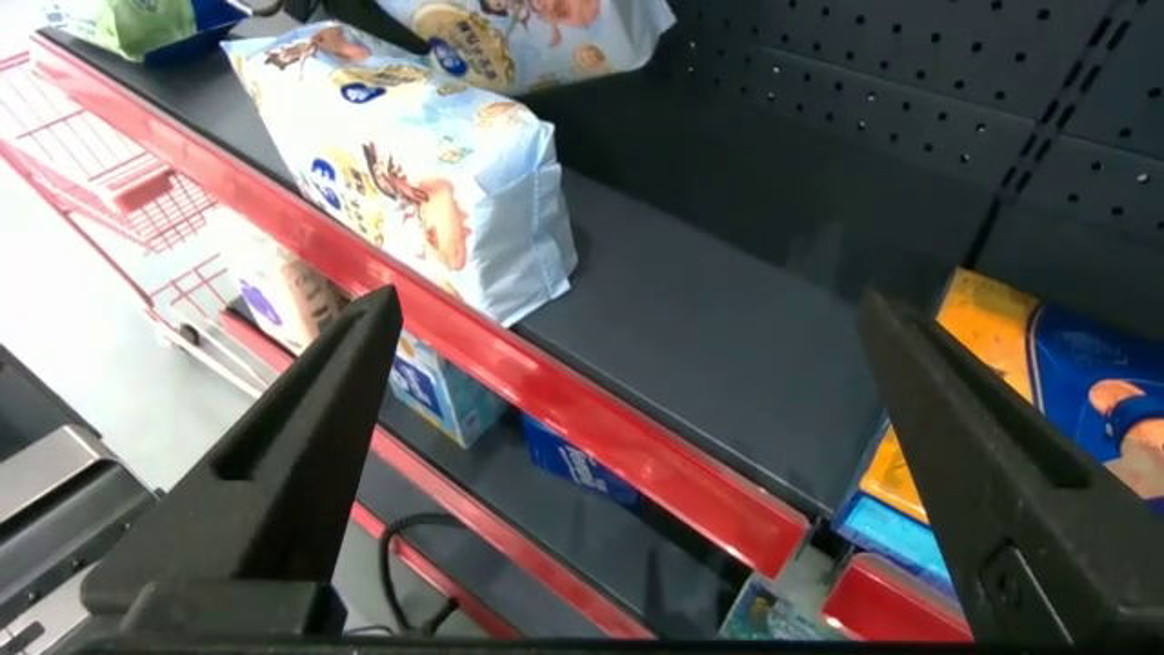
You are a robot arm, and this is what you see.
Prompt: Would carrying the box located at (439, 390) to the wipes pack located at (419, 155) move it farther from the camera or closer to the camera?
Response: closer

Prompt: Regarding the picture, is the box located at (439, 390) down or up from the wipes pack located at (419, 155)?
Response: down

